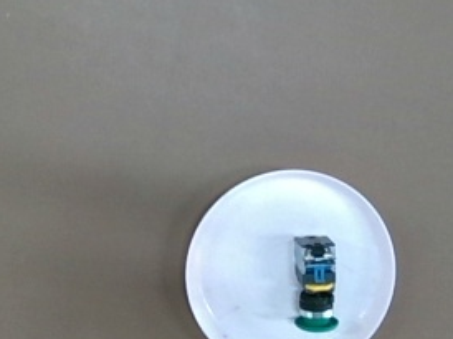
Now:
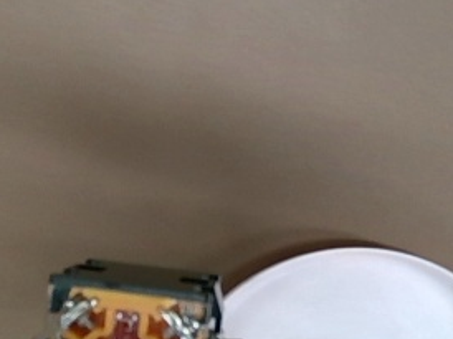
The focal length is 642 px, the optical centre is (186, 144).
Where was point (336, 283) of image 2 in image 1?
[274, 197]
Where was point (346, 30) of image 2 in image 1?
[260, 50]
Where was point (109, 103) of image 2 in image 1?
[131, 106]
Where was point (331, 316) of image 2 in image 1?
[274, 218]
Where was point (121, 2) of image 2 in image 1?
[132, 48]
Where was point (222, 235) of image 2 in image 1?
[204, 177]
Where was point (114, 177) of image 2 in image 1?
[138, 149]
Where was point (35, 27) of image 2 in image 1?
[84, 67]
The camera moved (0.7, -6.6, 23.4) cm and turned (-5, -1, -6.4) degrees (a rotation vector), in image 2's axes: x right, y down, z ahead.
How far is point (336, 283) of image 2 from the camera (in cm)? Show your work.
In image 1: (274, 197)
Lens distortion: small
With the camera's turn undone = (274, 197) rotated by (5, 1, 6.4) degrees = (282, 151)
Disparity in y = 151 - 283 = -132 px
Pixels from centre = 151 - 144 = 7 px
Depth = (focal length * move down - pixels from centre * move ahead) / disparity = (642 * (-6.6) - 7 * 23.4) / (-132) = (-4237.2 - 163.8) / (-132) = -4401 / (-132) = 33.3 cm
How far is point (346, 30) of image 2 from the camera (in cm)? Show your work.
In image 1: (260, 50)
Lens distortion: small
With the camera's turn undone = (260, 50) rotated by (5, 1, 6.4) degrees = (286, 1)
Disparity in x = 286 - 346 = -60 px
Pixels from centre = 286 - 186 = 100 px
Depth = (focal length * move right - pixels from centre * move ahead) / disparity = (642 * 0.7 - 100 * 23.4) / (-60) = (449.4 - 2340) / (-60) = -1890.6 / (-60) = 31.5 cm
